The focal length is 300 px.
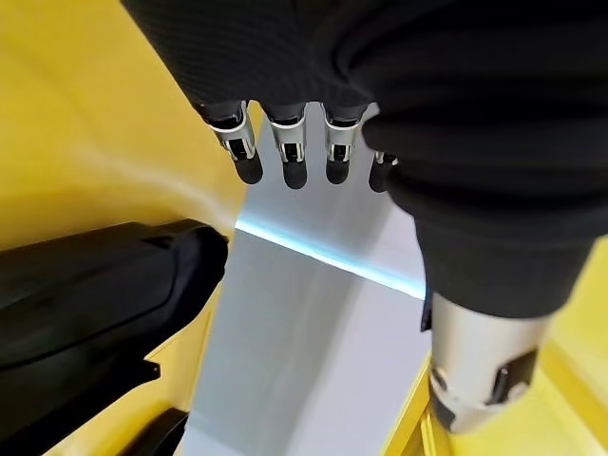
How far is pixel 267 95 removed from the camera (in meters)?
0.083

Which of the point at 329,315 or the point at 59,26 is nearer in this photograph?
the point at 59,26

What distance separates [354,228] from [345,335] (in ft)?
0.985

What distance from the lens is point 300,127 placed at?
0.160m

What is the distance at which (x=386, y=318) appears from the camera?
2.563 feet

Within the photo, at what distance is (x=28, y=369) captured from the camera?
202 mm

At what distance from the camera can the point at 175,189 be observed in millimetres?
294

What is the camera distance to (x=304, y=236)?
29.50 inches

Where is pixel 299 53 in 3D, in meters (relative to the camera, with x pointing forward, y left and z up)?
(0.064, 0.002, 0.041)

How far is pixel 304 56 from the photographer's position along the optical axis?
0.065 m

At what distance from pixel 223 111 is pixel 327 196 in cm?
59.4

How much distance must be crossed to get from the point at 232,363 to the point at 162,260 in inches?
26.65

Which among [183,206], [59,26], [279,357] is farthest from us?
[279,357]

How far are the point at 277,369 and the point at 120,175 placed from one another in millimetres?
754

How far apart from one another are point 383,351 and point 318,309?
0.211 metres

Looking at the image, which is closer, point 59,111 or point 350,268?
point 59,111

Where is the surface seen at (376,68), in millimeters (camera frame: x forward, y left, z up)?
(55, -12, 32)

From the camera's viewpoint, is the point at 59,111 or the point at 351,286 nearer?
the point at 59,111

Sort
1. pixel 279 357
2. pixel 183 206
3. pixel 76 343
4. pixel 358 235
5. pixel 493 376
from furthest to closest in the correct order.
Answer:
pixel 279 357, pixel 358 235, pixel 183 206, pixel 76 343, pixel 493 376

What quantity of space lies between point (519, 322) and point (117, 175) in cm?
26.2

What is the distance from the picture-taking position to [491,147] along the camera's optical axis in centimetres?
4.7

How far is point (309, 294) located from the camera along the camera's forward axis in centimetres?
79.1

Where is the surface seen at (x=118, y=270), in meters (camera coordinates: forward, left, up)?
(0.242, 0.156, -0.020)
